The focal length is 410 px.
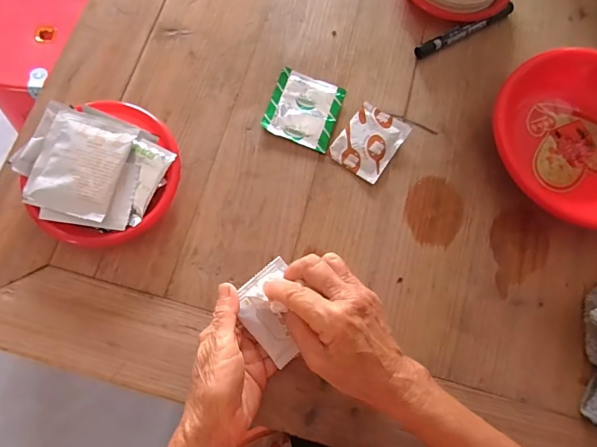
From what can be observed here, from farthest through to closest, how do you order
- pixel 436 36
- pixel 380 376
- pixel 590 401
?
pixel 436 36 → pixel 590 401 → pixel 380 376

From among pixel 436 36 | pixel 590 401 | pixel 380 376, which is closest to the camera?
pixel 380 376

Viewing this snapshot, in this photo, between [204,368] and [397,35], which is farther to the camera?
[397,35]

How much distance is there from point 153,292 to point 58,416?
39.13 inches

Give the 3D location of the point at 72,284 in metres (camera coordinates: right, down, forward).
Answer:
(-0.212, 0.057, 0.379)

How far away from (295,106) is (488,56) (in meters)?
0.238

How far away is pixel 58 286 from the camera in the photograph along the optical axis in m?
0.378

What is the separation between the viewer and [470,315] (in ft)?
1.291

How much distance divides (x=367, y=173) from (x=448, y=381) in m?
0.215

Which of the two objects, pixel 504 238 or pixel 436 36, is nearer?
pixel 504 238

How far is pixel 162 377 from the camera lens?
1.192 feet

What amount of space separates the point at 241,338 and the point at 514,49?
1.472ft

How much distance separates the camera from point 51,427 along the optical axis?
1.093m

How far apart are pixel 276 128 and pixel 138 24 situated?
0.200 metres

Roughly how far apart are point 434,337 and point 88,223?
13.36 inches

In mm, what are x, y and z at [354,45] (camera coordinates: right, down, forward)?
(64, -205, 466)

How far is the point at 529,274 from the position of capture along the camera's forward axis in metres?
0.408

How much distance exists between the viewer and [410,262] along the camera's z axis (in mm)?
403

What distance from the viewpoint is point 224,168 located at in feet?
1.373

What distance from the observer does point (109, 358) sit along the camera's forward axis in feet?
1.199

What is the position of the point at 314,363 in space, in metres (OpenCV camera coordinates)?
(0.012, 0.105, 0.302)

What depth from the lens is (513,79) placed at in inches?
16.08

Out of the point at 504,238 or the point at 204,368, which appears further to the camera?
the point at 504,238
